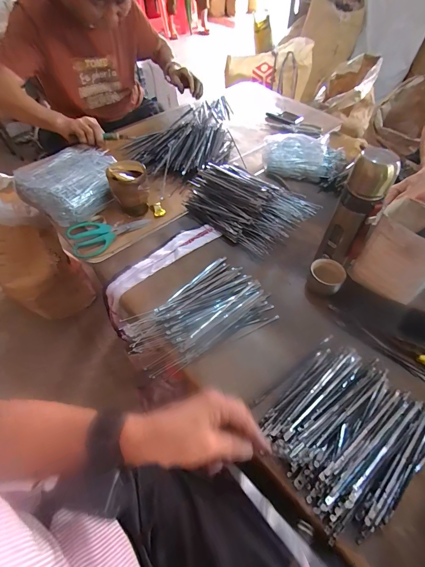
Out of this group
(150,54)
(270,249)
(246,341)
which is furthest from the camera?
(150,54)

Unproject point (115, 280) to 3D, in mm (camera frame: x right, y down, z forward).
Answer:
(-197, -6, 587)

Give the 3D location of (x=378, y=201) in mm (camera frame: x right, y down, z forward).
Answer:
(259, -127, 451)

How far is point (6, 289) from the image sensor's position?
1105 millimetres

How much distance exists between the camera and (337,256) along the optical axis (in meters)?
0.56

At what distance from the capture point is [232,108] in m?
1.12

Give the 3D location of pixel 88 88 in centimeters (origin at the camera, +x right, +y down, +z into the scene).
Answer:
(-43.1, -68.1, 101.0)

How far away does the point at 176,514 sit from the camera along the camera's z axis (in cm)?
35.0

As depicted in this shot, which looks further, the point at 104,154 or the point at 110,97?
the point at 110,97

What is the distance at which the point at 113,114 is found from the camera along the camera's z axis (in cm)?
109.7

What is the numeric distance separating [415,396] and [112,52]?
1257 mm

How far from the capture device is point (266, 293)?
0.57 metres

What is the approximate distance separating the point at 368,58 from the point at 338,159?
98.3 centimetres

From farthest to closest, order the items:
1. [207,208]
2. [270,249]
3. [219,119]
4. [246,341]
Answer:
[219,119] → [207,208] → [270,249] → [246,341]

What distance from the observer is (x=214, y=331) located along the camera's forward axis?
20.21 inches

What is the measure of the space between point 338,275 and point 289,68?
4.635ft

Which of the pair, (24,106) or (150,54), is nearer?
(24,106)

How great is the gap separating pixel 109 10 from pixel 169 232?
2.114 feet

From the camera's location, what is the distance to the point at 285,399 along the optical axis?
0.44 m

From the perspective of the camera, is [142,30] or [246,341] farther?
[142,30]

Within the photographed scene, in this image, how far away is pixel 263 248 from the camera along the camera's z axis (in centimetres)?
63.0

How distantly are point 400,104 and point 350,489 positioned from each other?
1621mm

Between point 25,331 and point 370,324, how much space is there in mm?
1318
